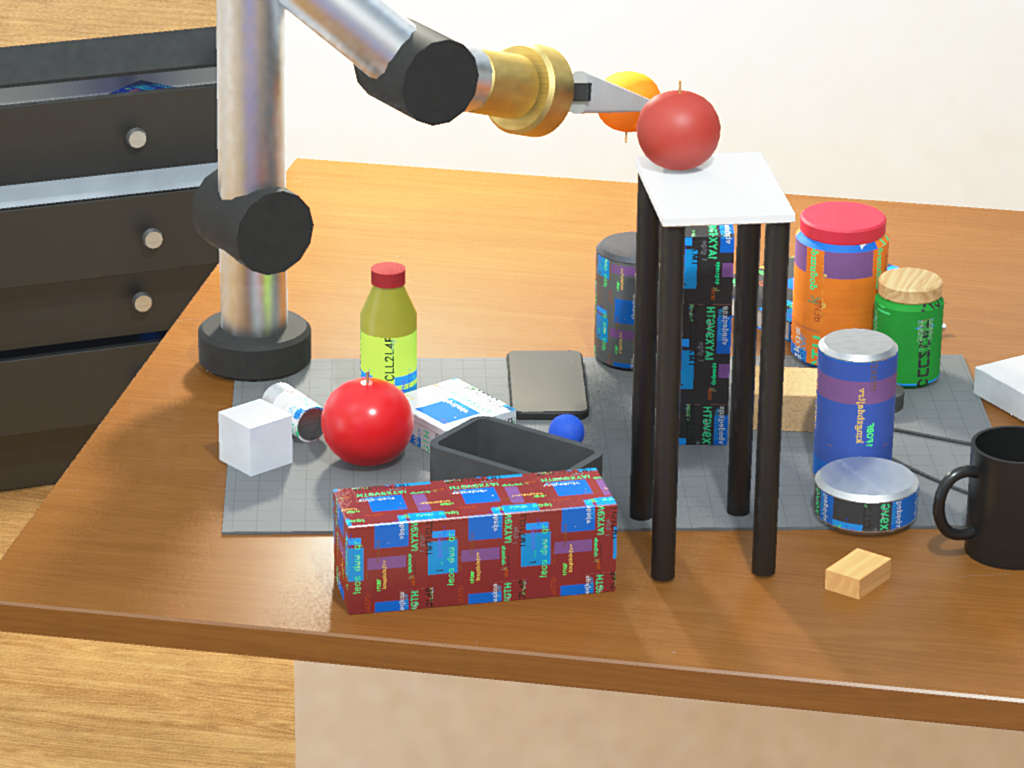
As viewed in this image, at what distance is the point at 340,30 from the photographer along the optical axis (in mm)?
3062

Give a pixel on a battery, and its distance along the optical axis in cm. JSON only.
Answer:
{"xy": [298, 409], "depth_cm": 303.6}

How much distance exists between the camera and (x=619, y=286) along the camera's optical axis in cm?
316.3

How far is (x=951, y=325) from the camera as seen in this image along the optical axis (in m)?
3.312

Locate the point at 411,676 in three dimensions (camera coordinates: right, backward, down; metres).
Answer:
(-0.112, -3.939, 0.325)

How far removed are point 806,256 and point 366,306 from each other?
0.407 meters

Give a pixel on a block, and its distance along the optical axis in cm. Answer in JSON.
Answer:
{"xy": [857, 573], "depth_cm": 279.0}

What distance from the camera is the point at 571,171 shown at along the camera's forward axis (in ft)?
12.047

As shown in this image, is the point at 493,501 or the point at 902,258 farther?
the point at 902,258

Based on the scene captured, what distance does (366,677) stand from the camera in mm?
3951

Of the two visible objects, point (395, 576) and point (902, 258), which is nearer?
point (395, 576)

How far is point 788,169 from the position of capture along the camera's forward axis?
142.78 inches

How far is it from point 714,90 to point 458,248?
33.1 cm

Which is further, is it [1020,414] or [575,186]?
[575,186]

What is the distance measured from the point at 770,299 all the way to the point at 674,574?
0.797 ft

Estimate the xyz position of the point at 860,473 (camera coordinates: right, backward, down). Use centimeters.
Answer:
(28.6, -291.4, 7.3)

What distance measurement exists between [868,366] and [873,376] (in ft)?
0.035

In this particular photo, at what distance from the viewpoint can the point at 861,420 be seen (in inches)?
115.66

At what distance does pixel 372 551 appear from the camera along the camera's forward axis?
8.973ft
